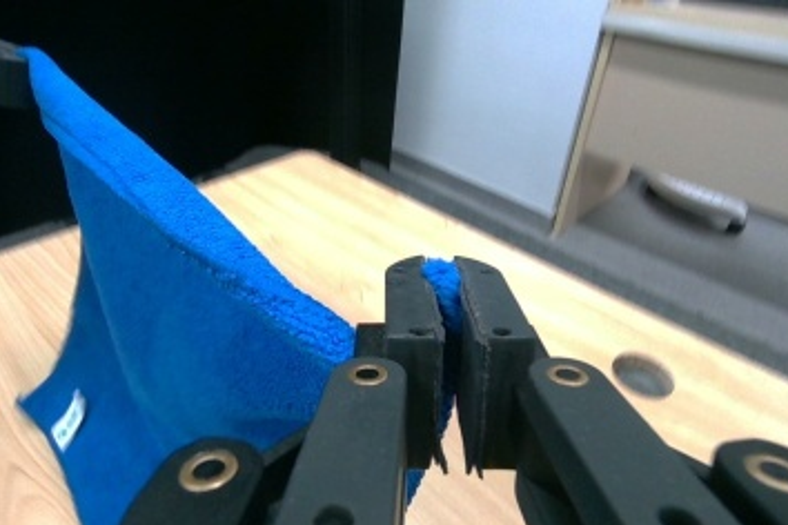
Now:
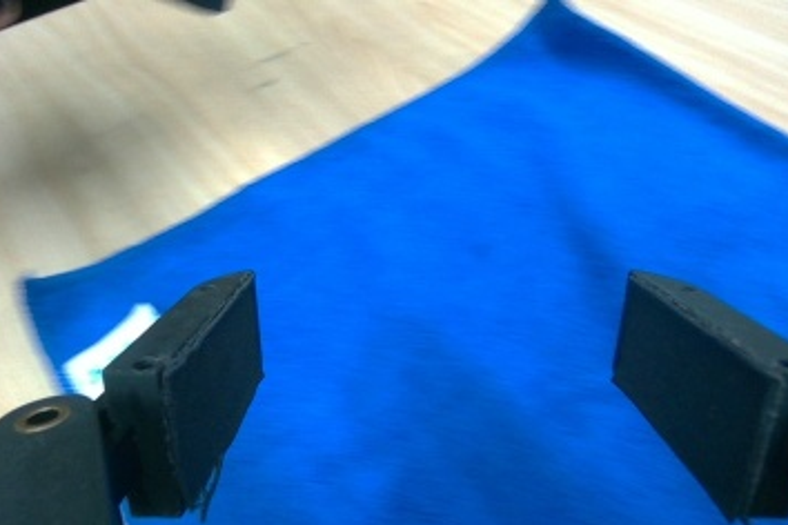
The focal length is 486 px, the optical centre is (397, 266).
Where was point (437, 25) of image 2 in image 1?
[280, 249]
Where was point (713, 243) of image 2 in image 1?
hidden
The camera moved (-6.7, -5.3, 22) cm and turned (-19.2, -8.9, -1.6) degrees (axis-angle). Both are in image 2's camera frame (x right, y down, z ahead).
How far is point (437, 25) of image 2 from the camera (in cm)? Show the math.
Same point in image 1: (280, 249)
Lens distortion: small
With the camera's turn undone = (280, 249) rotated by (19.2, 8.9, 1.6) degrees = (356, 77)
Parallax in x = 356 − 437 = -81 px
Pixels from centre = 356 − 397 = -41 px
Depth = (focal length × move right − pixels from centre × move ahead) / parallax = (486 × (-6.7) − (-41) × 22) / (-81) = (-3256.2 − (-902)) / (-81) = -2354.2 / (-81) = 29.1 cm
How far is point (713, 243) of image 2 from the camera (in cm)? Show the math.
Same point in image 1: hidden, so can't triangulate
Estimated depth ≈ 18.7 cm
